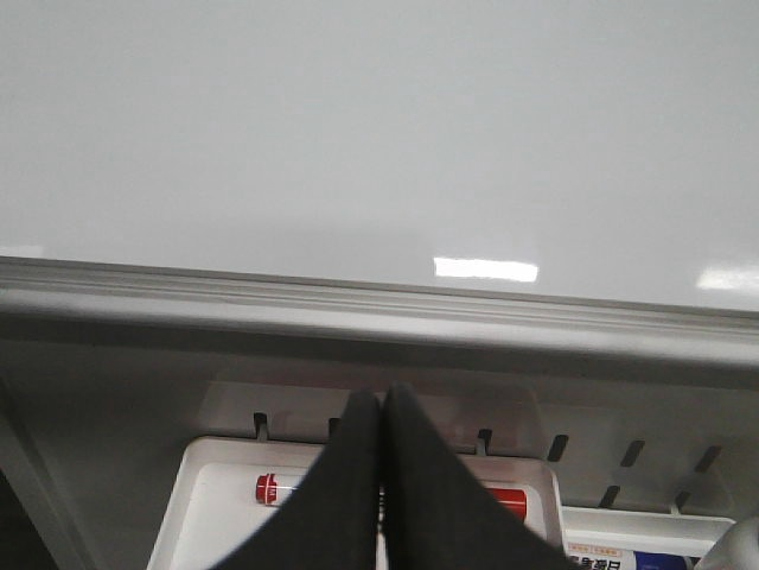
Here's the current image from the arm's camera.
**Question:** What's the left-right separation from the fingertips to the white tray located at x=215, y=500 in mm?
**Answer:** left by 87

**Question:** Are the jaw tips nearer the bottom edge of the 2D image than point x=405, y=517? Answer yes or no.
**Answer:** no

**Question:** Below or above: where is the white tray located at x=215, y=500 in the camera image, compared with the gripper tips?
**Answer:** below

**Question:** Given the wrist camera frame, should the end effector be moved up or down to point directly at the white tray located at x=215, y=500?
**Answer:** down

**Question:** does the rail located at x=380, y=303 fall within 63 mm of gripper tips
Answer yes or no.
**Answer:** no

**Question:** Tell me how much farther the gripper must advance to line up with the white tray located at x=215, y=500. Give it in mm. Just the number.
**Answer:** 148

